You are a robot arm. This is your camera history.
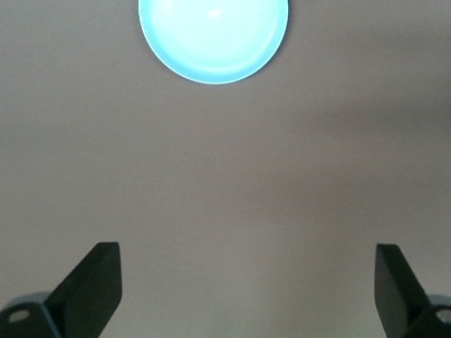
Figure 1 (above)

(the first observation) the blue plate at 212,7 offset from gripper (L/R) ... left by 6.9 centimetres
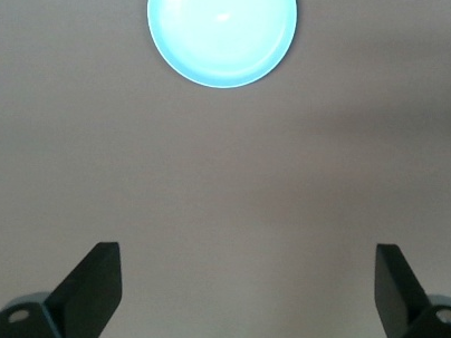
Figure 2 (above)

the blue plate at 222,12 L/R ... left
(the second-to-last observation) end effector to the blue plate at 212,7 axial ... 39.8 centimetres
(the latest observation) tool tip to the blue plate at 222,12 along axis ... 40.0 centimetres
